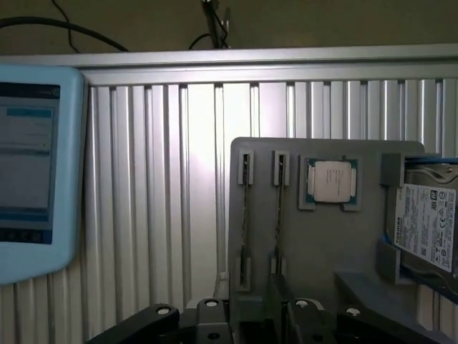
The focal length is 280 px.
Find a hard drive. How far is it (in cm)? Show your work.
Pixel: (424, 231)
Endpoints: (422, 158), (422, 282)
Apparent span = 282 - 158 = 124 px
Actual span ≈ 10.8 cm
Depth = focal length × actual span / apparent span = 280 × 10.8 / 124 = 24.4 cm
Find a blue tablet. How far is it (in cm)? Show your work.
Pixel: (41, 98)
Endpoints: (42, 66), (42, 274)
Apparent span = 274 - 66 = 208 px
Actual span ≈ 21.4 cm
Depth = focal length × actual span / apparent span = 280 × 21.4 / 208 = 28.8 cm
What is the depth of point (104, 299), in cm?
32.4
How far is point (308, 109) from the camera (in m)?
0.312
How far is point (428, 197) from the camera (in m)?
0.230
